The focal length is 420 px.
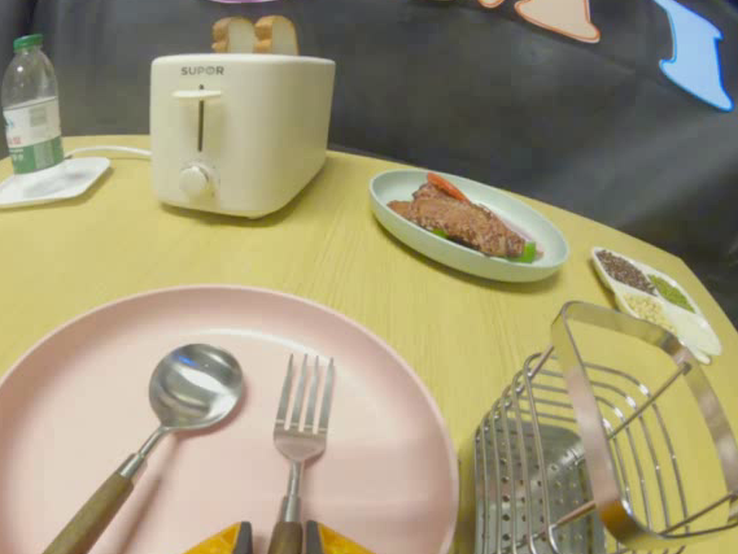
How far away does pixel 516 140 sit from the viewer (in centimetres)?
64.8

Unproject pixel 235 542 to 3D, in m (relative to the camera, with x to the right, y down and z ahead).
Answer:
(-0.040, 0.097, 0.105)

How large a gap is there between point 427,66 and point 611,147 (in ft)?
1.10

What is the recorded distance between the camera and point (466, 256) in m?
0.32

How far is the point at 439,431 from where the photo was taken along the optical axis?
16.8cm

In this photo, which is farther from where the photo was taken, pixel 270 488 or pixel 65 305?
pixel 65 305

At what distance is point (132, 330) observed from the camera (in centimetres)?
19.7

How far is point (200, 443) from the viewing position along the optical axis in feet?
0.54

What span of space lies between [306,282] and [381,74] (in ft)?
1.66

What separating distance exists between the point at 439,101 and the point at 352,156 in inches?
7.91

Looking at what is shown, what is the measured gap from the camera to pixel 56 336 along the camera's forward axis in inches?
6.37

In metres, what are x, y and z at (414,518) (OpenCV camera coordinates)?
(0.023, 0.109, 0.145)

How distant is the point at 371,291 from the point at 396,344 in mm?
57

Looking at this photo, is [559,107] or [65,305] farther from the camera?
[559,107]

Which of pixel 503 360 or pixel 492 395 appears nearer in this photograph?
pixel 492 395

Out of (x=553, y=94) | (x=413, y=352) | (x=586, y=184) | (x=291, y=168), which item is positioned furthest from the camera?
(x=586, y=184)

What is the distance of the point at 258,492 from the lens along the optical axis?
0.490ft

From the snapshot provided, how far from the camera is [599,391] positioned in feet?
0.85

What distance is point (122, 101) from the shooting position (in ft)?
2.08

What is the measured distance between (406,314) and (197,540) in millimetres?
203

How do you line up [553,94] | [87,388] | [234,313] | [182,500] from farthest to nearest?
1. [553,94]
2. [234,313]
3. [87,388]
4. [182,500]

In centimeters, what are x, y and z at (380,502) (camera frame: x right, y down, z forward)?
(0.8, 10.6, 15.4)

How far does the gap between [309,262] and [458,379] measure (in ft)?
0.48
